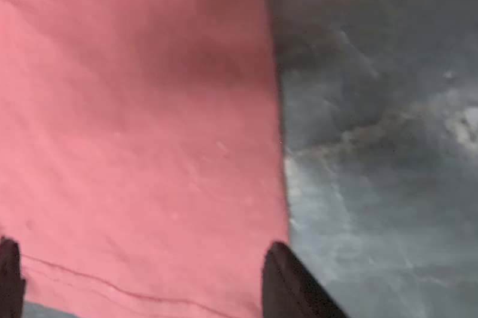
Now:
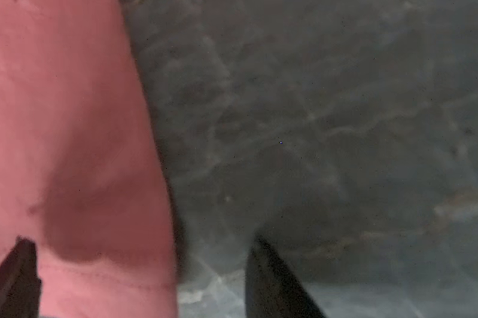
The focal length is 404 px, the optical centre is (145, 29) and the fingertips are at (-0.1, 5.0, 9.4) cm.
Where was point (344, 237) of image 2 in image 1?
out of view
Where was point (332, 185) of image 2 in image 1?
out of view
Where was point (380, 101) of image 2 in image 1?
[462, 267]
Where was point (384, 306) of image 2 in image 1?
out of view
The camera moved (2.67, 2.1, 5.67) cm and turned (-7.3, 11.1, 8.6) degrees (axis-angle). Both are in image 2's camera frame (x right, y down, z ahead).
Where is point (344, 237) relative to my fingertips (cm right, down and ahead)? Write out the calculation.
In image 1: out of view, so can't triangulate
Depth ≈ 8.9 cm
Right of the camera ≈ 4.4 cm
Down from the camera ≈ 4.3 cm
From the fingertips = (right, down, depth) - fingertips = (4.4, 4.3, 8.9) - (-0.1, 5.0, 9.4) = (4.5, -0.7, -0.5) cm
Is that point where the fingertips would close? maybe
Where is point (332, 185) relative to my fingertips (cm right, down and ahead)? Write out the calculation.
In image 1: out of view, so can't triangulate
Depth ≈ 8.5 cm
Right of the camera ≈ 4.0 cm
Down from the camera ≈ 3.1 cm
From the fingertips = (right, down, depth) - fingertips = (4.0, 3.1, 8.5) - (-0.1, 5.0, 9.4) = (4.1, -1.9, -0.9) cm
Is that point where the fingertips would close? no
